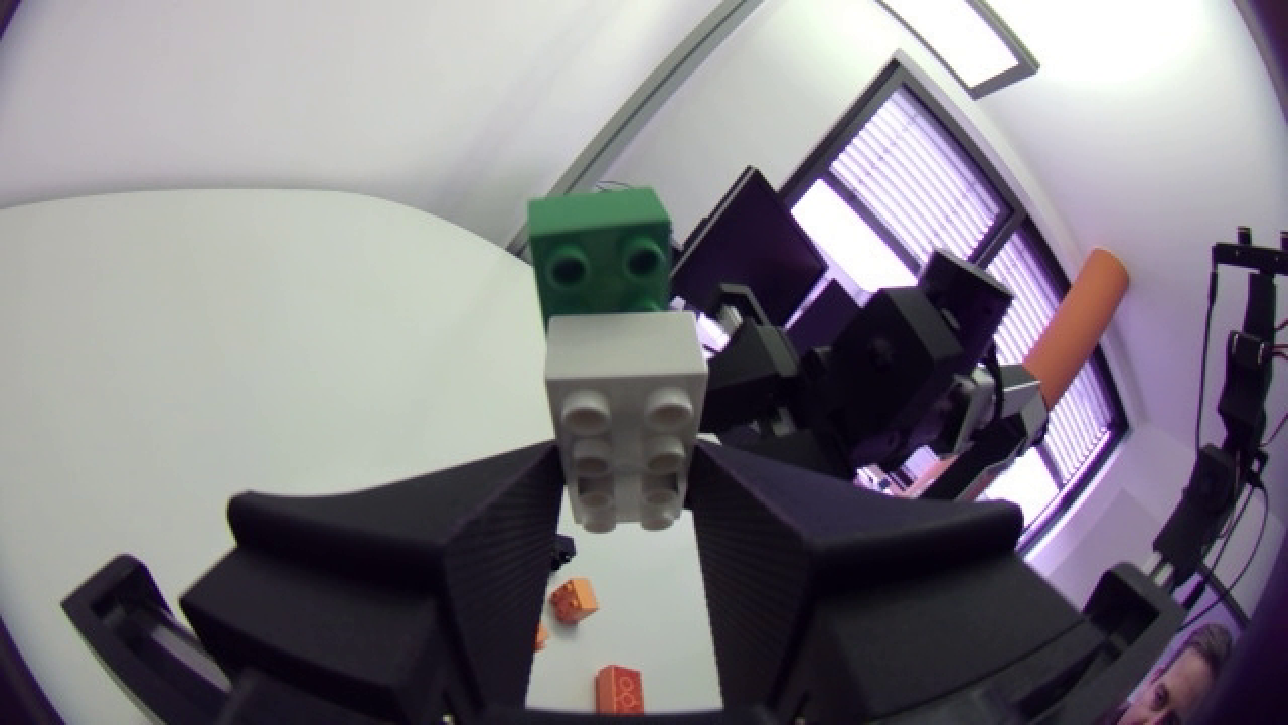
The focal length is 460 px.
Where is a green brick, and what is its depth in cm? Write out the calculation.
Position in the image: (598, 252)
Edge pixels: (532, 259), (673, 247)
Span in pixels = sqrt((673 - 532)^2 + (259 - 247)^2) = 142 px
Real span: about 2.9 cm
Distance from the camera = focal length * real span / span in pixels = 460 * 2.9 / 142 = 9.4 cm
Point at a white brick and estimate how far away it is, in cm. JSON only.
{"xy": [630, 423], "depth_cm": 9.5}
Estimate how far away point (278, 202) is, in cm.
47.3
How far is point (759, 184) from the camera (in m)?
1.255
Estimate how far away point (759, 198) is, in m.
1.283
